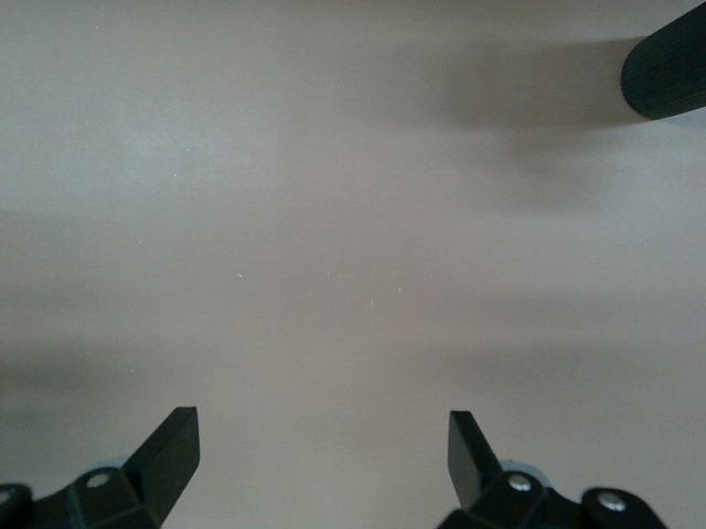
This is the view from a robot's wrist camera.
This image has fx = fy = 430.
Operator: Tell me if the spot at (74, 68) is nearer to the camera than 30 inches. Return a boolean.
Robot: true
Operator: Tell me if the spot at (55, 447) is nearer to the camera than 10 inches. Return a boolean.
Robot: false
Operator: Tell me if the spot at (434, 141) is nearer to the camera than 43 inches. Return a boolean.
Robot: true
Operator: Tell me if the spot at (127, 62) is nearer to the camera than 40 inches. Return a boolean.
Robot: true
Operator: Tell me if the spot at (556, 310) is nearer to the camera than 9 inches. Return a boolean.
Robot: false
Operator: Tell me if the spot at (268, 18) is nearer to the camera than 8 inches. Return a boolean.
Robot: false
